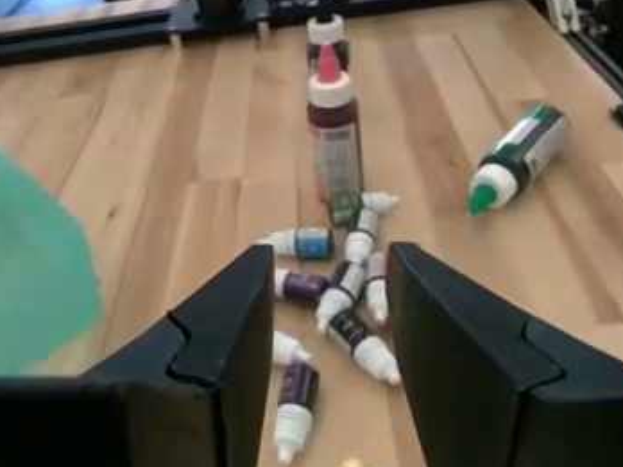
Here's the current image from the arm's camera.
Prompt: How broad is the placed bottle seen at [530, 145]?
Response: 3.3 cm

